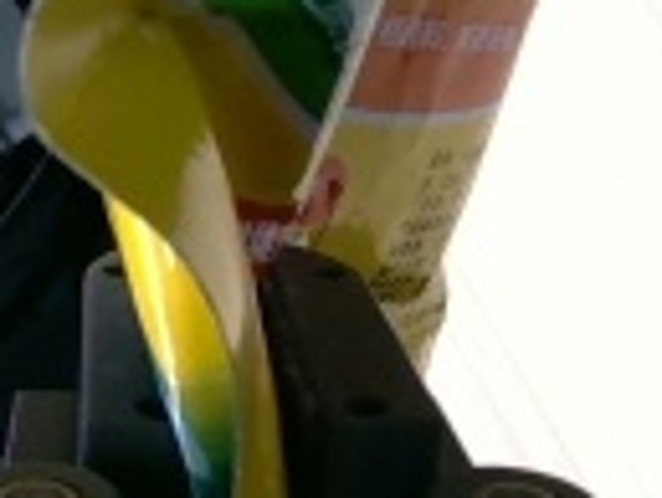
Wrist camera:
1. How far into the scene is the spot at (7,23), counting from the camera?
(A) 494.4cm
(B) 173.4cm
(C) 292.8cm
B
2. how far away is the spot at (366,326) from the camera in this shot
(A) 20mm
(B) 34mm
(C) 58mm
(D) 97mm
D
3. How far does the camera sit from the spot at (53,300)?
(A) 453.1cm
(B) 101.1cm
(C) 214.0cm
C
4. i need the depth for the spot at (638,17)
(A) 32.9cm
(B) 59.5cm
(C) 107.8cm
A
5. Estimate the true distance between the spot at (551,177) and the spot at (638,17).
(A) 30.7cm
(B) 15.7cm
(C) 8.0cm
C
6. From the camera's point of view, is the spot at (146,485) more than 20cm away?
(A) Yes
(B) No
B
